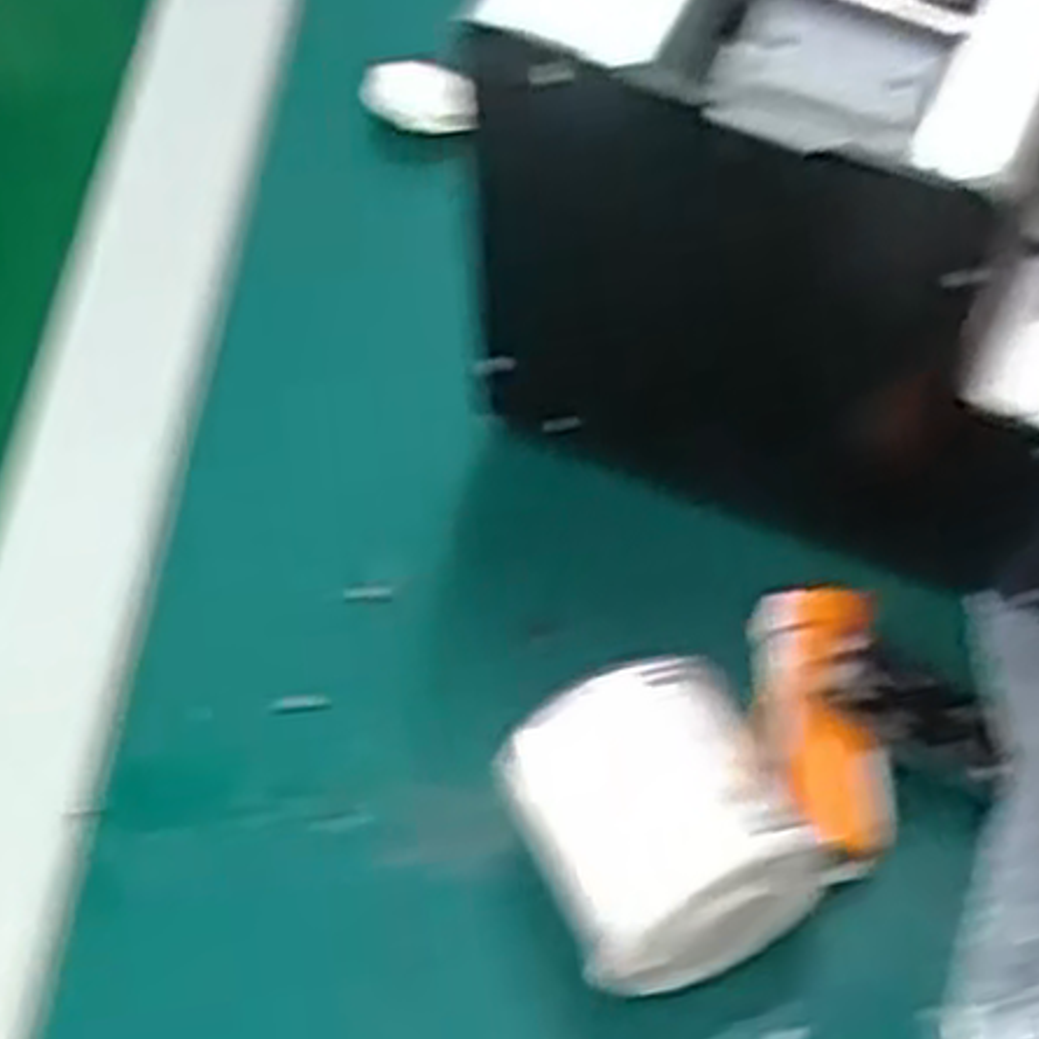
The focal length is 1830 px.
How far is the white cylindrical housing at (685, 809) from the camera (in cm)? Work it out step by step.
Edges: (573, 684), (734, 969)
Actual size ~ 7.7 cm
Size in pixels = sqrt((734 - 573)**2 + (969 - 684)**2) = 327 px
Distance from the camera = focal length * actual size / size in pixels = 1830 * 7.7 / 327 = 43.1 cm
